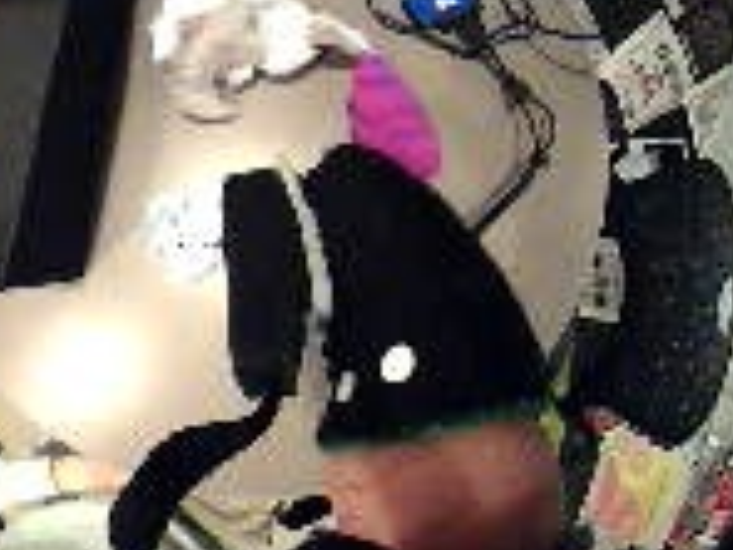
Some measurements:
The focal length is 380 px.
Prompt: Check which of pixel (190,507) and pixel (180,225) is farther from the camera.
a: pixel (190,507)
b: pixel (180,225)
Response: a

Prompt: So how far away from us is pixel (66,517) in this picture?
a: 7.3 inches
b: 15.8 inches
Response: b

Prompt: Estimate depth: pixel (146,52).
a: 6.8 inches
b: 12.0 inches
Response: b

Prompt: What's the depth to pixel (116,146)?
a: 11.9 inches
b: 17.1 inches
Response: a

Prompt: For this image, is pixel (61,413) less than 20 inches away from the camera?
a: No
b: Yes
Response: b

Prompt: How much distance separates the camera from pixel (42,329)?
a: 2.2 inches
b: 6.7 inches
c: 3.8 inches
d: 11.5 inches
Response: d

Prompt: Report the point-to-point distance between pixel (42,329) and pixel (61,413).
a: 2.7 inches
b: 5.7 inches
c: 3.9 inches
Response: c

